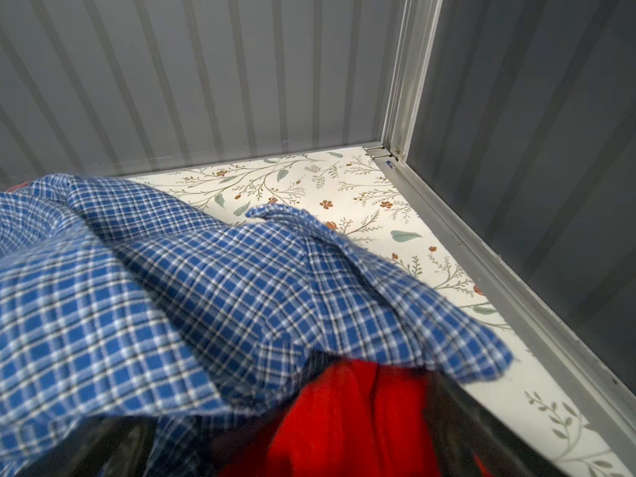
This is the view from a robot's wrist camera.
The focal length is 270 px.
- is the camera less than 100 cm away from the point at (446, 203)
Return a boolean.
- True
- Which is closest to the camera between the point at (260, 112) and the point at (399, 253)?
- The point at (399, 253)
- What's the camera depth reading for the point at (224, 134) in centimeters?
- Approx. 42.8 cm
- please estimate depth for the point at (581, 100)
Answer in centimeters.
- Approx. 23.7 cm
